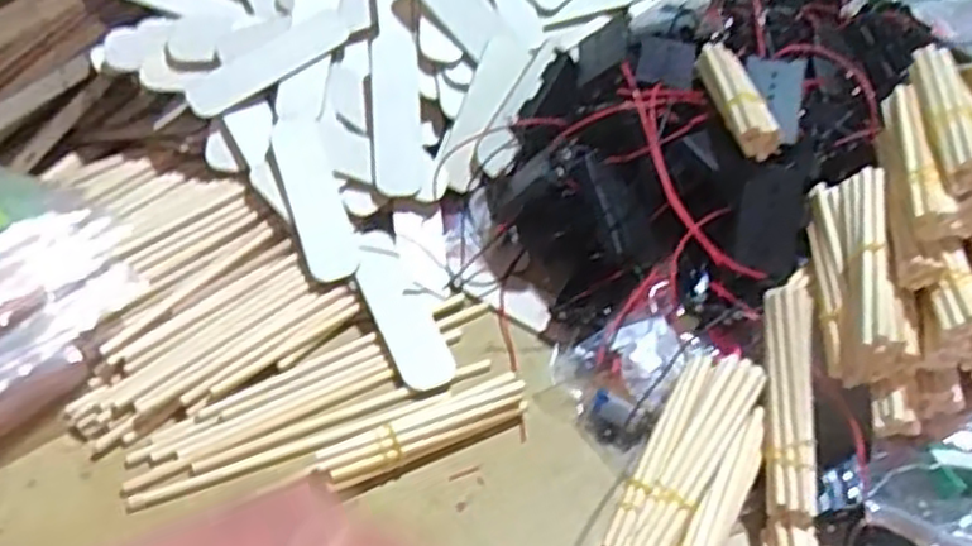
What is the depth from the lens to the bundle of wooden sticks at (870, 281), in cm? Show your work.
Edge pixels: (873, 167), (877, 382)
Real size across the line of sight ≈ 10.1 cm
Size in the image = √((877 - 873)² + (382 - 167)²) = 215 px
Focal length ≈ 880 px
Distance = focal length · real size / size in the image = 880 · 10.1 / 215 = 41.3 cm
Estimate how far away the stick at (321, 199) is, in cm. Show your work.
Edge pixels: (285, 119), (341, 280)
Real size across the line of sight ≈ 9.8 cm
Size in the image = √((341 - 285)² + (280 - 119)²) = 170 px
Distance = focal length · real size / size in the image = 880 · 9.8 / 170 = 50.7 cm
